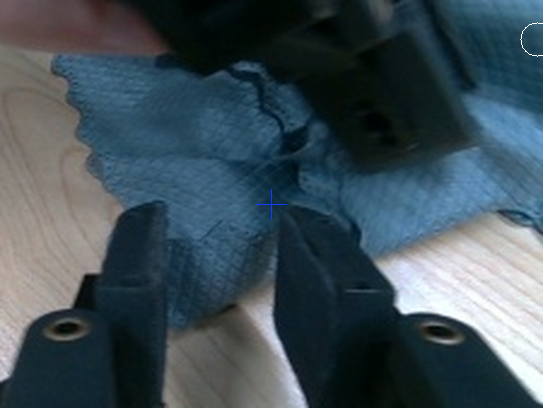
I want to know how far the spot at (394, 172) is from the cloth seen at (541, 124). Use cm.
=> 3.7
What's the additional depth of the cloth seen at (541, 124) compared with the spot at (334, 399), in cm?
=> 5.7
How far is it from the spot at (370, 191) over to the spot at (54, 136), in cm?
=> 8.5
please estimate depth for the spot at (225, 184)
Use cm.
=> 11.8
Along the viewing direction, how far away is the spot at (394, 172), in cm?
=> 11.9
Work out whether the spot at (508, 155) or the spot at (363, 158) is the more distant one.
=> spot at (508, 155)
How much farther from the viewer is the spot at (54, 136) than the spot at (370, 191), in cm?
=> 2.0
